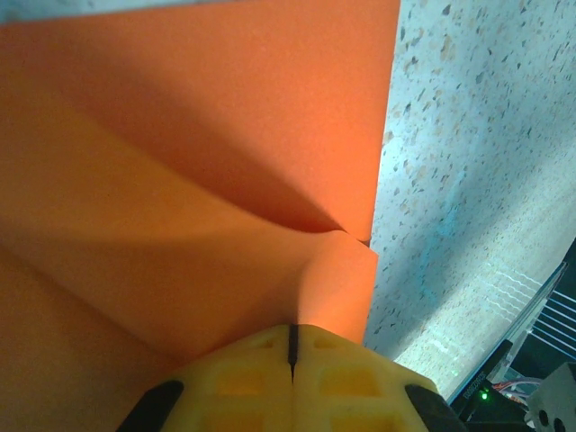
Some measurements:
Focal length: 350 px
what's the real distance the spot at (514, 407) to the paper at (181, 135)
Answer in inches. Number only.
18.7

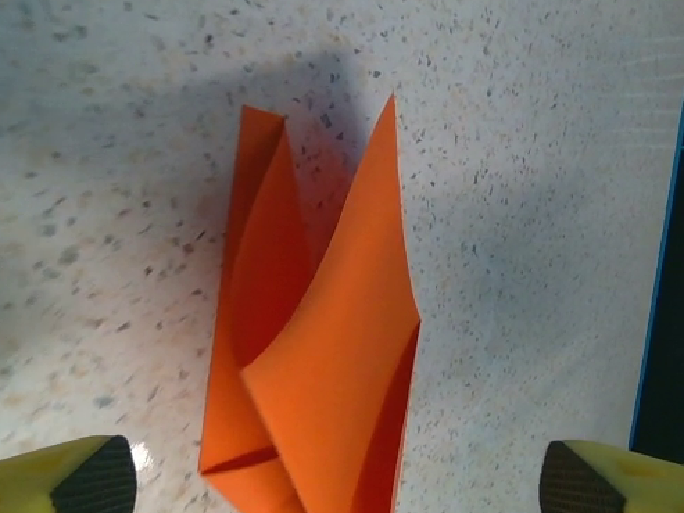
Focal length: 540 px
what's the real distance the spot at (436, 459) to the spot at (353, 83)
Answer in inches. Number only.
6.9

